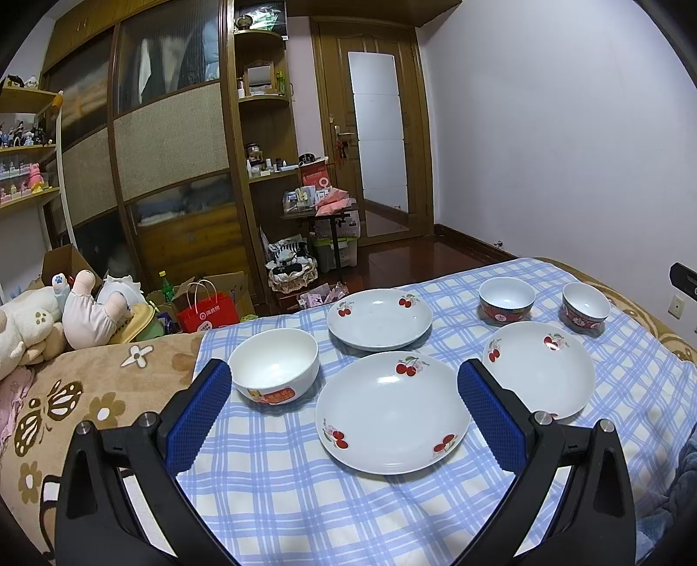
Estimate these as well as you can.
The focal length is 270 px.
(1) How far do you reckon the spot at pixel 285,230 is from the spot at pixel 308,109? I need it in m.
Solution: Roughly 0.94 m.
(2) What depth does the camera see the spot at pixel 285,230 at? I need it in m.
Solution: Roughly 1.62 m.
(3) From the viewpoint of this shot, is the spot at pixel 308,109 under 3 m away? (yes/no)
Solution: Yes.
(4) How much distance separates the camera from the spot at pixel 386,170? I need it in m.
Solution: Roughly 2.03 m.
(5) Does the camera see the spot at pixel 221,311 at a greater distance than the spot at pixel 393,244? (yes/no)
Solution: No.
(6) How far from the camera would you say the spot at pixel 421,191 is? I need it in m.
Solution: Roughly 2.16 m.
